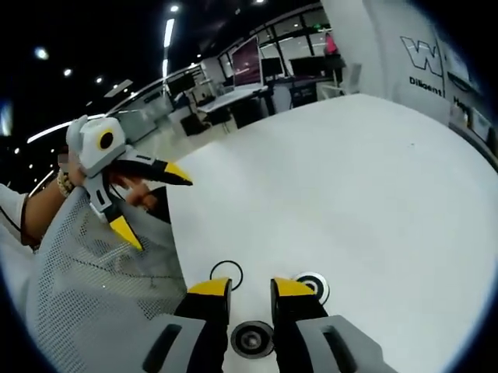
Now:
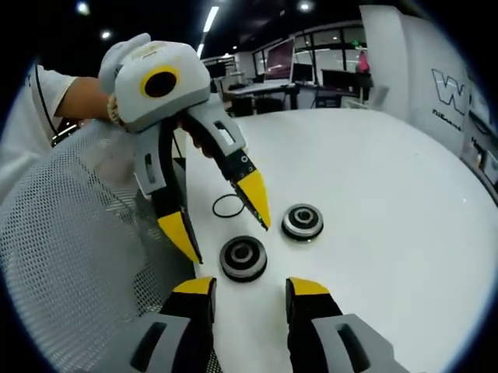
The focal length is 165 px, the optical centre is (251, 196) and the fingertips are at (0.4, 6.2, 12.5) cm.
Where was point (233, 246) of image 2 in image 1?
[242, 333]
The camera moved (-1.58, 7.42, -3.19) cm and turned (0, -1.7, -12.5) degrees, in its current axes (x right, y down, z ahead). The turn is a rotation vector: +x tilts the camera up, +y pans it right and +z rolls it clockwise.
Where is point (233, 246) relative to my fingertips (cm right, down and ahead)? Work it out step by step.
Same point in image 1: (242, 333)
Lens distortion: too large to triangulate
Depth ≈ 14.7 cm
Right of the camera ≈ -1.7 cm
Down from the camera ≈ 4.6 cm
From the fingertips = (right, down, depth) − fingertips = (-1.7, 4.6, 14.7) − (0.4, 6.2, 12.5) = (-2.1, -1.6, 2.2) cm
Between the fingers? no
